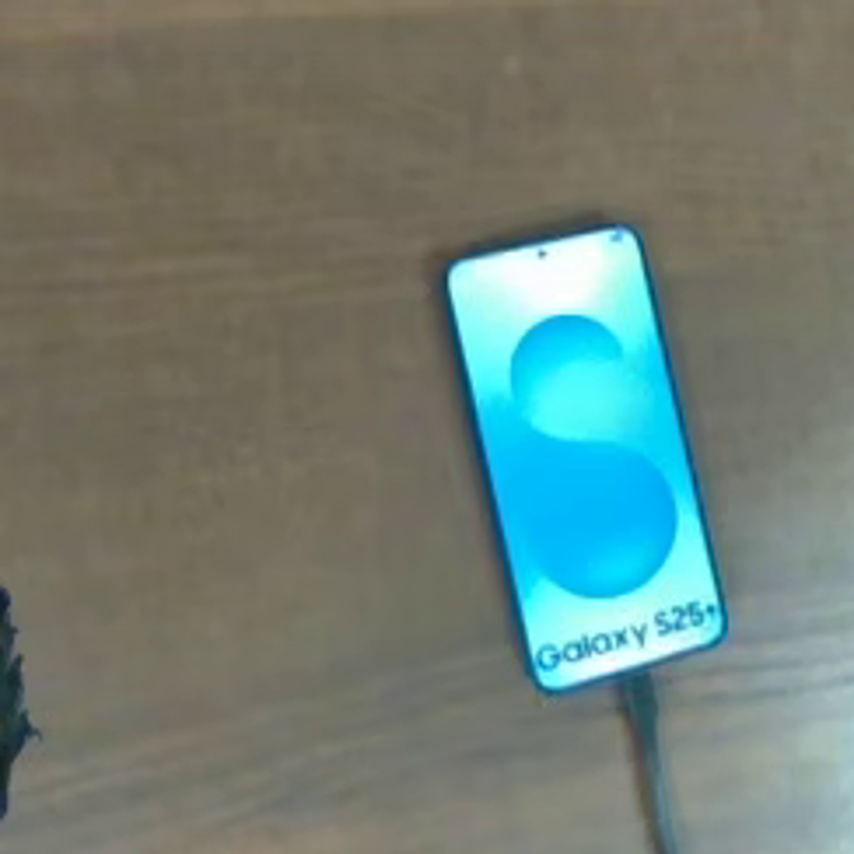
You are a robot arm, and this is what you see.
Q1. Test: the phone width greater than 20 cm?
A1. No

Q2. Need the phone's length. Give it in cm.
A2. Physically, the phone is about 15.6 cm in length.

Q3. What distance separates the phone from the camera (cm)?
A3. Looking through the camera, the phone is about 41.2 cm away.

